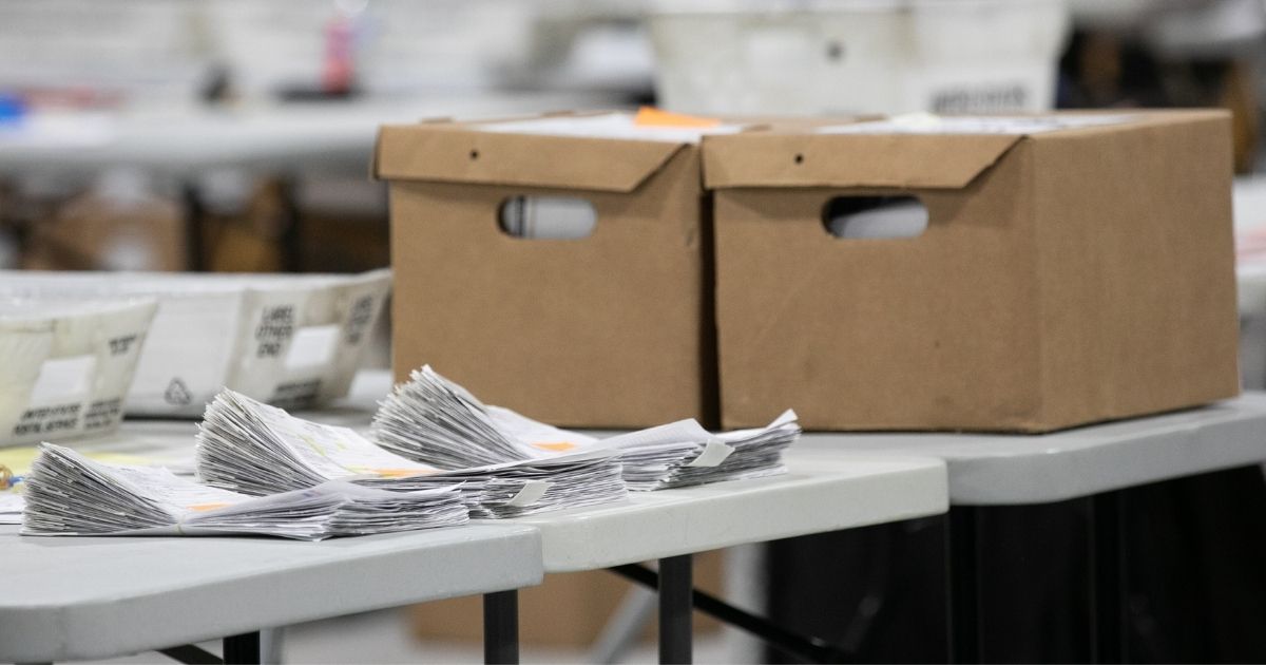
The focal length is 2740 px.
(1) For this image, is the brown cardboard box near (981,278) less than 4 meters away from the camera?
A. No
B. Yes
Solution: B.
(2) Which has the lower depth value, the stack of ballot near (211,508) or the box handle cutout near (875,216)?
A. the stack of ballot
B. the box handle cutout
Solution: A.
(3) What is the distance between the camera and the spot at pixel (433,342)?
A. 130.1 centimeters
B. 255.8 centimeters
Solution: B.
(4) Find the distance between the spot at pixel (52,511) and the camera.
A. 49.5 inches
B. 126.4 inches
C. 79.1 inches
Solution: C.
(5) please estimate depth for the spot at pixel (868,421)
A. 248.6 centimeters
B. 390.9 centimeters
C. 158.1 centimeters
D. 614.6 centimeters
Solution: A.
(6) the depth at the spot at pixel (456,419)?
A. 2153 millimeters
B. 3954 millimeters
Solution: A.
